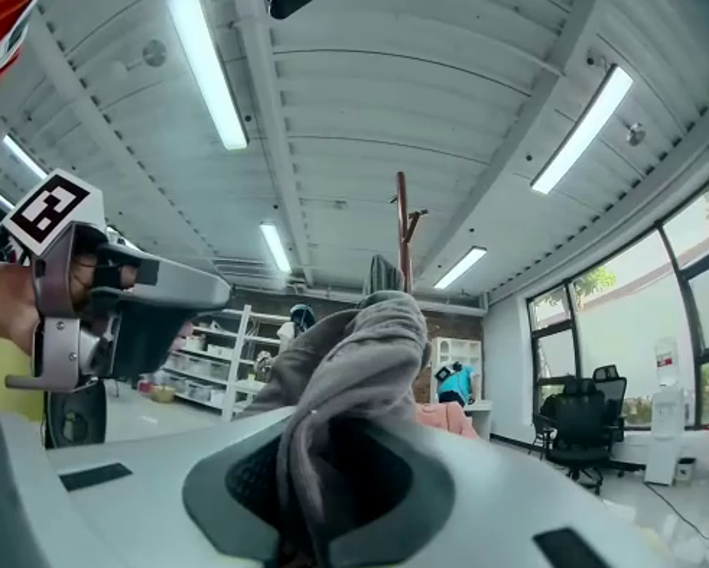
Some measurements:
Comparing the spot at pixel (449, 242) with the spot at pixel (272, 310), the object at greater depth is the spot at pixel (272, 310).
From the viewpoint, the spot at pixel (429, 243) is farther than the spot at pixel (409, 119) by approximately 1.58 m.
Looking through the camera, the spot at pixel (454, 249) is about 3.14 m away.
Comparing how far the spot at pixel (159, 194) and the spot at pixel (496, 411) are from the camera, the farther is the spot at pixel (496, 411).
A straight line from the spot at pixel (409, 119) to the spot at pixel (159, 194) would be 3.16 m long.
